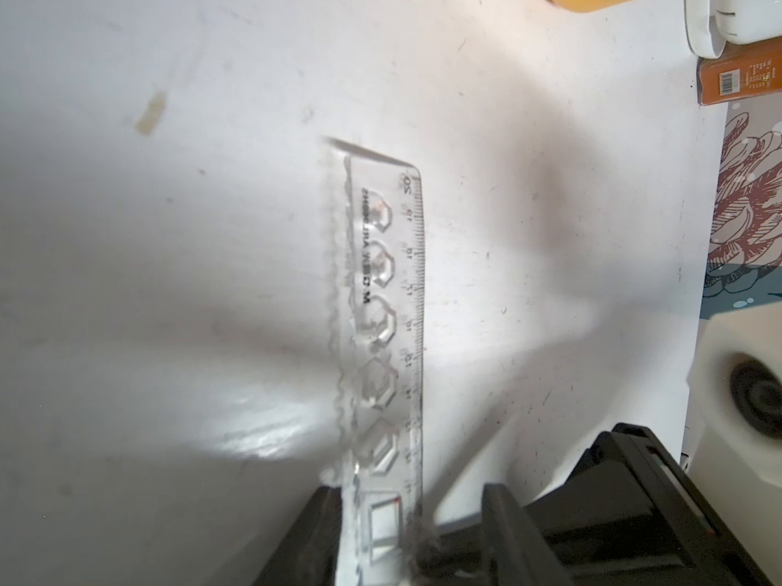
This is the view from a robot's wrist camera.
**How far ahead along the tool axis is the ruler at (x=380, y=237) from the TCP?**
0.032 meters

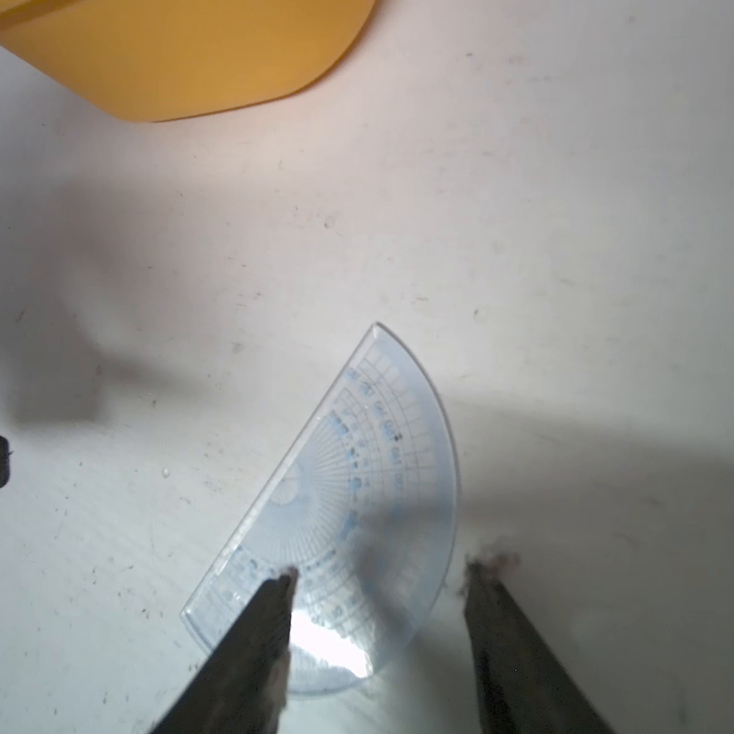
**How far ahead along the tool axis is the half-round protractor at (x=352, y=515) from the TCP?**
0.023 meters

